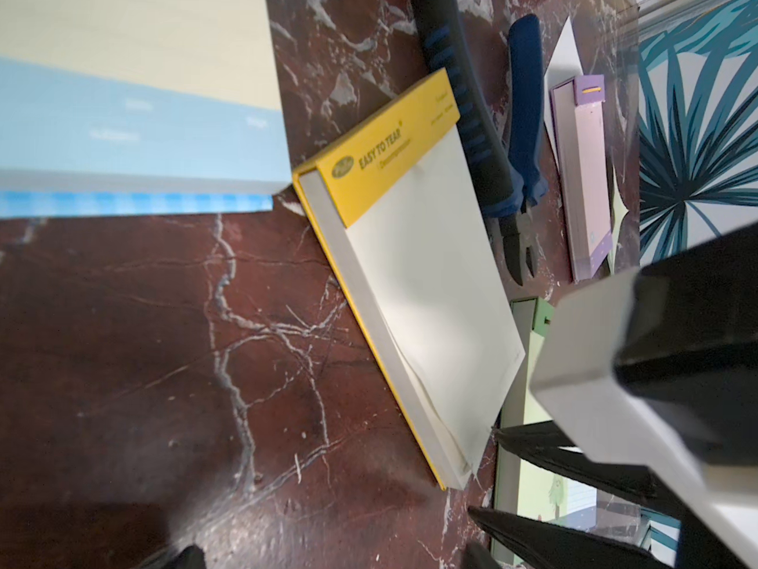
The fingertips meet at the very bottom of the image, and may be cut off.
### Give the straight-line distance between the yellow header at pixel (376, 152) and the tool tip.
The gap is 11.5 cm.

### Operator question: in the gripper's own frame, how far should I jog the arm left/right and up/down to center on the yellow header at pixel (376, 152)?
Go 1.5 cm to the right and 8.1 cm up.

